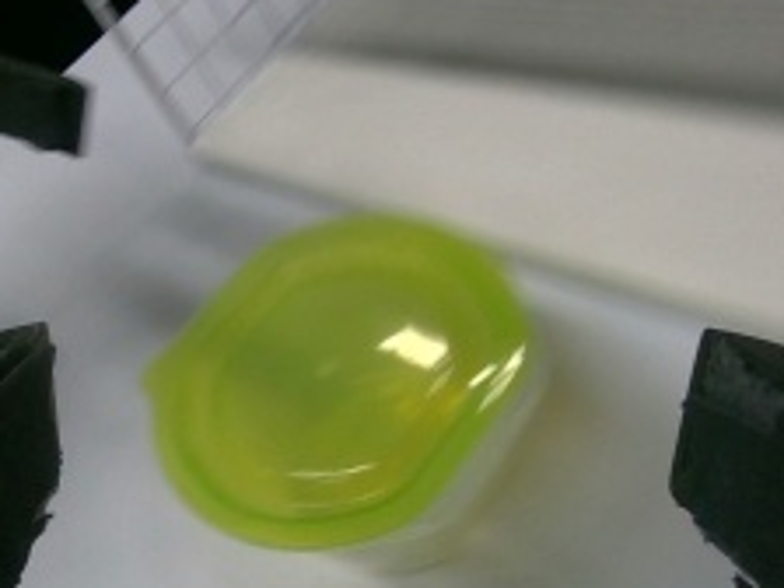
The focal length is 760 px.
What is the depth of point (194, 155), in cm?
39.7
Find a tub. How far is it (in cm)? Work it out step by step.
Location: (348, 372)
Edge pixels: (258, 545), (426, 226)
Apparent span = √((426 - 258)² + (545 - 226)²) = 361 px
Physical span ≈ 9.8 cm
Distance = focal length × physical span / apparent span = 760 × 9.8 / 361 = 20.6 cm
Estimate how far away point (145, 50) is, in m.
0.526
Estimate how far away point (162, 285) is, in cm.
35.9
